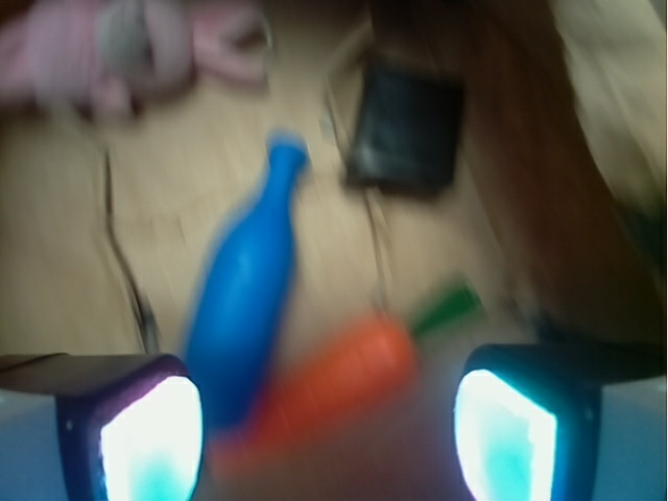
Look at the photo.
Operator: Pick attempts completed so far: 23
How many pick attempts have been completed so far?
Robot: So far, 23 pick attempts have been completed.
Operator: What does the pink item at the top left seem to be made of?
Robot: Soft, plush fabric
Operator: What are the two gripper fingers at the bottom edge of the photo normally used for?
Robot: They are used for grasping and holding objects.
Operator: Estimate the distance that separates the blue bottle near <245, 303> and the spot at <518, 106>. Round it. Answer in a sentence.
Robot: The distance separating the blue bottle near <245, 303> and the spot at <518, 106> is roughly 16 cm.
Operator: For this image, determine the depth of the spot at <244, 386>. Round it. Answer in a sentence.
Robot: By my estimate, the spot at <244, 386> is 12 cm from the camera.
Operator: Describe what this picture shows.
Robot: A blurry view past two gripper fingers shows a blue bottle-shaped object, an orange carrot with a green top, a dark block and a pink toy on a tan surface.
